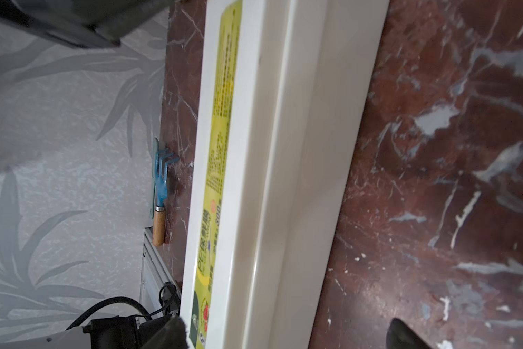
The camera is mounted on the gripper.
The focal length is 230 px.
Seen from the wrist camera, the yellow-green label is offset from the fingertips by 4 cm to the left.
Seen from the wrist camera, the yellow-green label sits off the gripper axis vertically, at 11 cm up.
